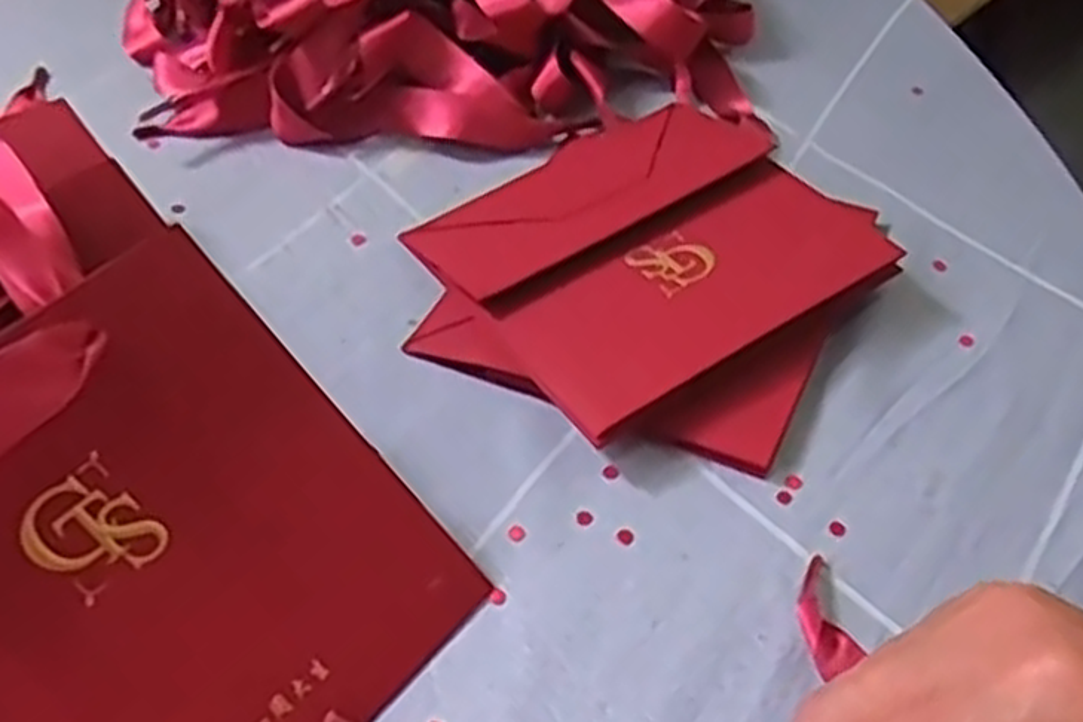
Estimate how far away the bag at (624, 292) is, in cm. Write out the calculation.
Opposite edges: (448, 338), (771, 143)
Real size: about 14.3 cm
Apparent size = sqrt((771 - 448)^2 + (338 - 143)^2) = 377 px
Focal length: about 1060 px
Depth = focal length * real size / apparent size = 1060 * 14.3 / 377 = 40.2 cm
